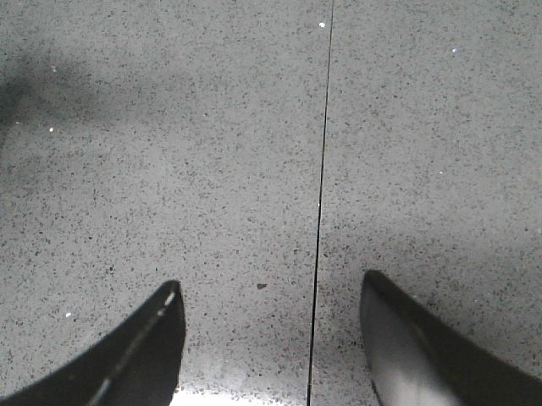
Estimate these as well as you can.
> Which is the far one, the spot at pixel [304, 253] or the spot at pixel [389, 33]?
The spot at pixel [389, 33]
> Which is the far one, the spot at pixel [527, 38] or the spot at pixel [347, 304]?
The spot at pixel [527, 38]
> Find the distance between the spot at pixel [516, 39] and the camera.
37.7 centimetres
> Let me know the depth of the spot at pixel [423, 161].
34.6 centimetres
> How far away from the viewer does the spot at pixel [341, 98] sit?
37.5 centimetres
> Estimate the real-world distance between the spot at pixel [527, 38] and the spot at pixel [347, 304].
28.9 centimetres
> Please determine how far apart the spot at pixel [423, 161] and the spot at pixel [516, 39] are.
15.0 centimetres
